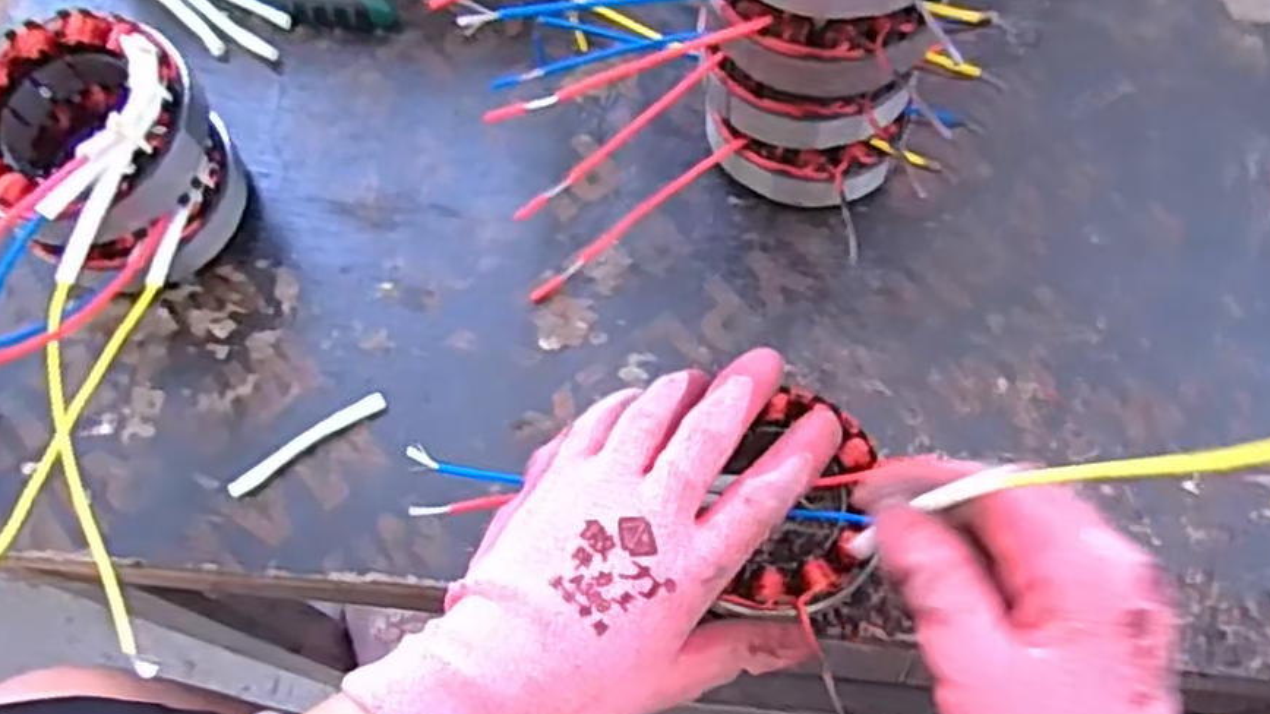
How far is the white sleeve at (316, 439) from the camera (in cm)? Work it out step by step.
Edge pixels: (227, 495), (384, 397)
True size ≈ 7.2 cm
Size in pixels = √((384 - 227)² + (495 - 397)²) = 185 px
Focal length ≈ 1020 px
Distance from the camera = focal length × true size / size in pixels = 1020 × 7.2 / 185 = 39.7 cm
